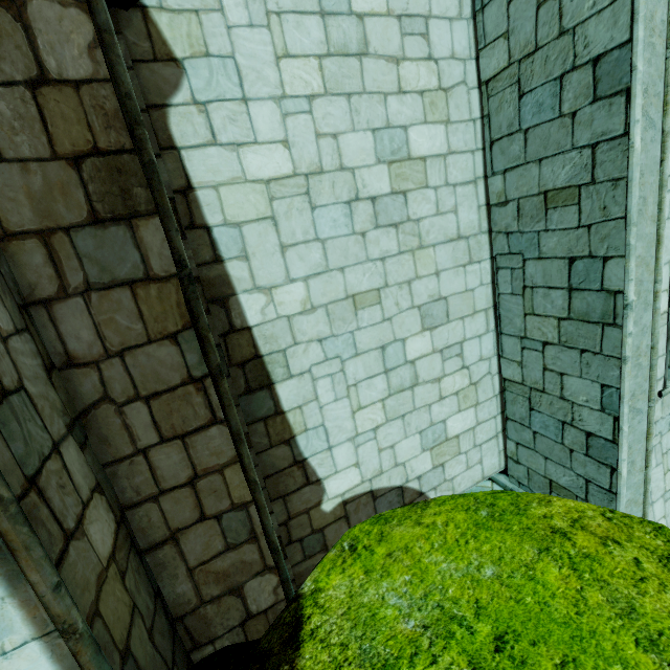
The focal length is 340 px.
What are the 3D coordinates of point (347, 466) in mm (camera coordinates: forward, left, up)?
(4113, -148, -1613)

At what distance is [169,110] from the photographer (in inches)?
109

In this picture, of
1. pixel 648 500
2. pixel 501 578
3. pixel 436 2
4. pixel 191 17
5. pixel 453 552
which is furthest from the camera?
pixel 648 500

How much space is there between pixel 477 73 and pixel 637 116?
1.89m

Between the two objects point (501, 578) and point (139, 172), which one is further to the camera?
point (139, 172)

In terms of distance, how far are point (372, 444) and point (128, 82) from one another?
4028mm

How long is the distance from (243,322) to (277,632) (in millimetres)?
2507

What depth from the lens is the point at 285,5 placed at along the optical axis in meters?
2.99

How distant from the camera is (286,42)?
9.96ft

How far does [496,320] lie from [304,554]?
3948 millimetres

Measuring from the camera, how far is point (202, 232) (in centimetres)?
303

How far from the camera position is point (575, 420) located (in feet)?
12.9

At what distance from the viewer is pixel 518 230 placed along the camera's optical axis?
390 centimetres

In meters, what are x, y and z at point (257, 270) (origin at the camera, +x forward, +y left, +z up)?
(3.29, 0.77, 0.63)

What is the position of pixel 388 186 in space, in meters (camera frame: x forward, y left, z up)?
(3.69, -0.59, 1.63)

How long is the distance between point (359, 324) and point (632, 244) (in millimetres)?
2612

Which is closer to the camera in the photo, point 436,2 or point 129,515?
point 129,515

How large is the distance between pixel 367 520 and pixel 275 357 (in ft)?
6.80

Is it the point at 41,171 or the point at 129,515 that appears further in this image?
the point at 129,515

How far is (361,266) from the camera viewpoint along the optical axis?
3723mm

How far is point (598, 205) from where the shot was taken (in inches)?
122

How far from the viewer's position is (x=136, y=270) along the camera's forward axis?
2.29 metres

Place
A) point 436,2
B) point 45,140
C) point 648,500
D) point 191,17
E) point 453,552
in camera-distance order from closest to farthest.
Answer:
1. point 453,552
2. point 45,140
3. point 191,17
4. point 436,2
5. point 648,500
